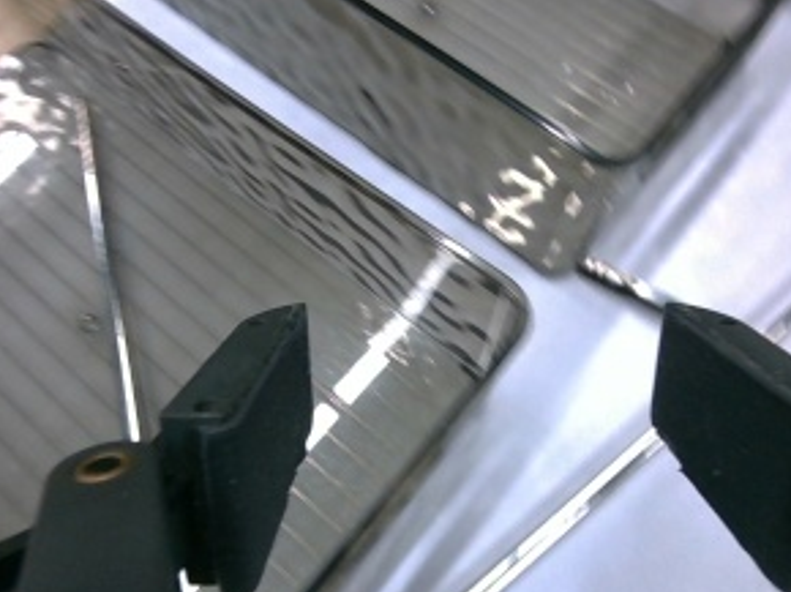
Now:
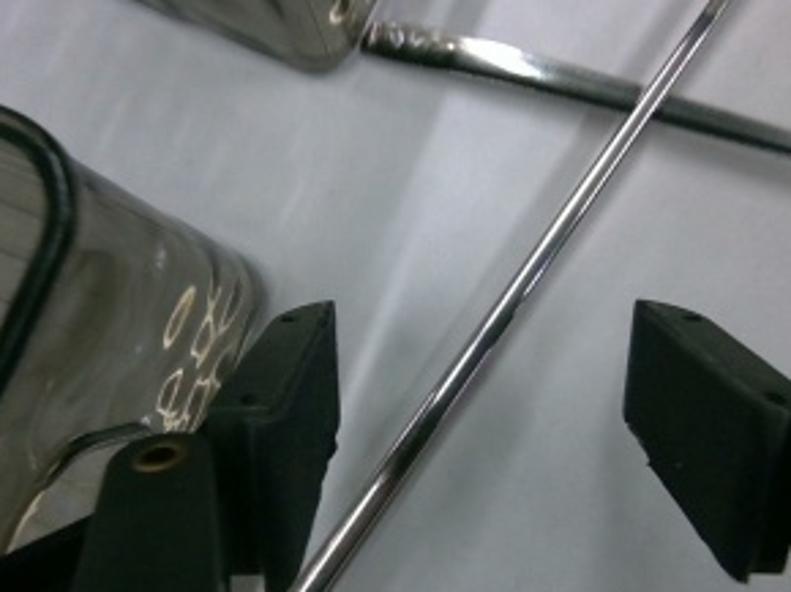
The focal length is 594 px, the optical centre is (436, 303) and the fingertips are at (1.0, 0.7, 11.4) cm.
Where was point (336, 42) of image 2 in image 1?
[565, 260]
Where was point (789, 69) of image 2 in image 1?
out of view
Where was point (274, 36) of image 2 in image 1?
[527, 248]
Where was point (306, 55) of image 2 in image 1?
[545, 265]
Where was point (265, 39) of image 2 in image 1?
[522, 250]
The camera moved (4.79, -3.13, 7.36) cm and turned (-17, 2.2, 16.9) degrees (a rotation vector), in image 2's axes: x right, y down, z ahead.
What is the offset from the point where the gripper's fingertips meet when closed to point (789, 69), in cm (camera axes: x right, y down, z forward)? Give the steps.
In image 1: out of view, so can't triangulate
Estimated depth ≈ 13.8 cm
Right of the camera = (x - centre x) * depth / focal length = (789 - 436) * 13.8 / 594 = 8.2 cm
Down from the camera = (y - centre y) * depth / focal length = (69 - 303) * 13.8 / 594 = -5.4 cm
From the fingertips = (right, down, depth) - fingertips = (8.2, -5.4, 13.8) - (1.0, 0.7, 11.4) = (7.2, -6.1, 2.4) cm
Between the fingers? no
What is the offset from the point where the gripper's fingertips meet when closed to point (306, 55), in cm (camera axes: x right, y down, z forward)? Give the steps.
In image 1: (545, 265)
Lens distortion: small
Corrected for the turn = (545, 265) rotated by (17, -2.2, -16.9) degrees = (485, 53)
Parallax in x = 485 - 306 = 179 px
Pixels from centre = 485 - 436 = 49 px
Depth = (focal length * move right - pixels from centre * move ahead) / parallax = (594 * 4.79 - 49 * 7.36) / 179 = (2845.26 - 360.64) / 179 = 2484.62 / 179 = 13.9 cm
Right of the camera = (x - centre x) * depth / focal length = (306 - 436) * 13.9 / 594 = -3.0 cm
Down from the camera = (y - centre y) * depth / focal length = (55 - 303) * 13.9 / 594 = -5.8 cm
From the fingertips = (right, down, depth) - fingertips = (-3.0, -5.8, 13.9) - (1.0, 0.7, 11.4) = (-4.0, -6.5, 2.5) cm
Between the fingers? no
